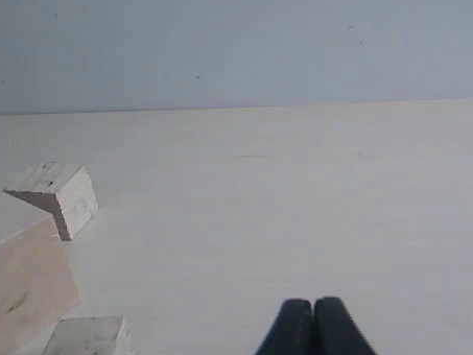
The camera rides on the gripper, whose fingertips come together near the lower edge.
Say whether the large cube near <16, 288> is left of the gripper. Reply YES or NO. YES
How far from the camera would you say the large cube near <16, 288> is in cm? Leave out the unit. 33.6
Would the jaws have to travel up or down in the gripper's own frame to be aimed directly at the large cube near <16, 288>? down
